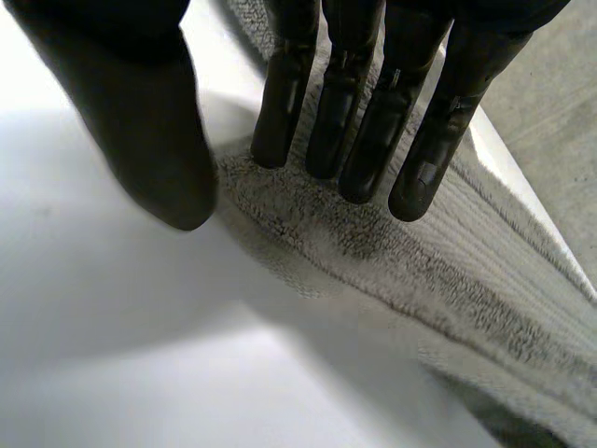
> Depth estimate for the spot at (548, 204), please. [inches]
22.8
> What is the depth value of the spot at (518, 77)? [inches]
24.4
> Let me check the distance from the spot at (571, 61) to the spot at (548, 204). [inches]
8.9
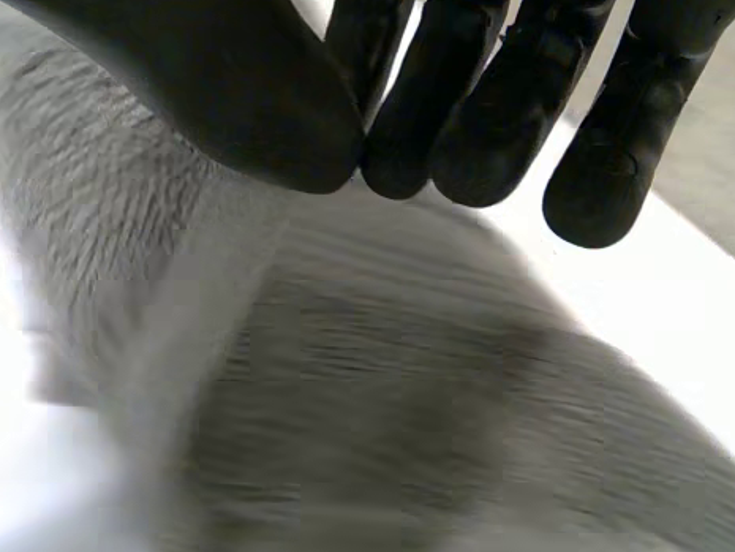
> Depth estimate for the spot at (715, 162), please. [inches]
21.8
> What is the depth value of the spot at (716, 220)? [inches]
22.2
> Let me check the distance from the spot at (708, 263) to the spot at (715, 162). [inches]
4.4
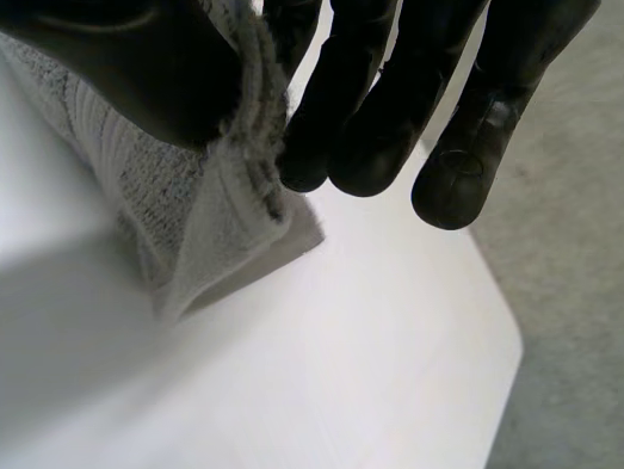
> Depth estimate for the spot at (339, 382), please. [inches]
14.8
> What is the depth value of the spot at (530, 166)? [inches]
25.9
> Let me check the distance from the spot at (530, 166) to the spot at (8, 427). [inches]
25.8
